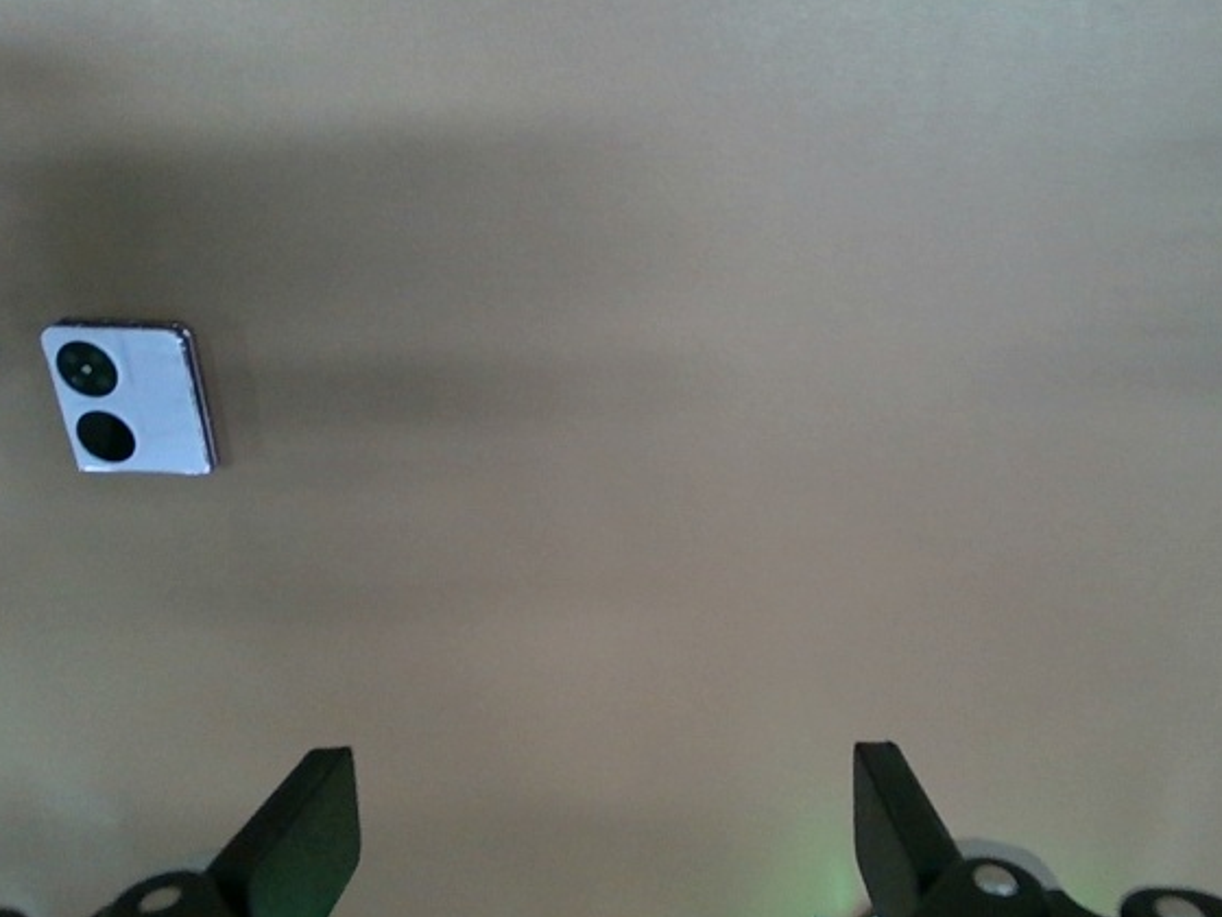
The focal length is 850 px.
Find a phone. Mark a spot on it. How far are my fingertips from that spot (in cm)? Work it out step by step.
Where the fingertips would meet: pixel (606, 758), depth ≈ 16.4 cm
Phone: pixel (132, 396), depth ≈ 45.1 cm
Forward = object depth − fingertip depth = 45.1 − 16.4 = 28.7 cm
Right of the fingertips ≈ -27.5 cm
Down from the fingertips ≈ -8.9 cm
Distance = √(forward² + right² + down²) = √(28.7² + (-27.5)² + (-8.9)²) = 40.7 cm
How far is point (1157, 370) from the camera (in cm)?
45.4
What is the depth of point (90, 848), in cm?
62.6
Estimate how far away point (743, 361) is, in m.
0.456
